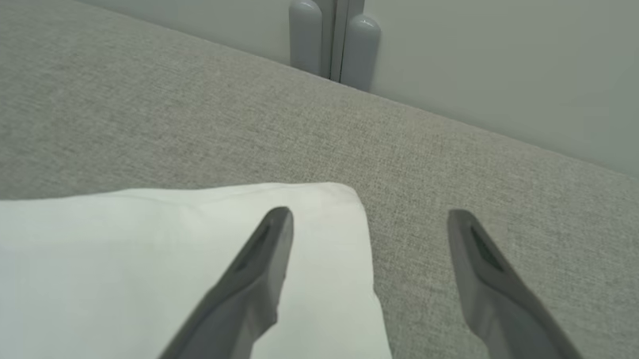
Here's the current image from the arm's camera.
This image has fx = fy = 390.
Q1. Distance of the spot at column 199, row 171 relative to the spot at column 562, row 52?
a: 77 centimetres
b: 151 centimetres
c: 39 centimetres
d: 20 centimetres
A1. c

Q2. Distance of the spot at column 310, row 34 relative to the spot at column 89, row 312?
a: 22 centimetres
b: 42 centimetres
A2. b

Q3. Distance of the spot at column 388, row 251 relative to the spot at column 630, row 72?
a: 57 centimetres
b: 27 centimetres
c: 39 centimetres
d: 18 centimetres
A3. c

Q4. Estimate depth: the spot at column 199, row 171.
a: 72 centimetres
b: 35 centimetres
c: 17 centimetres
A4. c

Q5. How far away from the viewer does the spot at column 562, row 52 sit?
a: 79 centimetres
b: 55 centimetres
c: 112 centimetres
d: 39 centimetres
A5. d

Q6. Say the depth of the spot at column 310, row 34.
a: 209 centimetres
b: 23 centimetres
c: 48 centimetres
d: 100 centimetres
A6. c

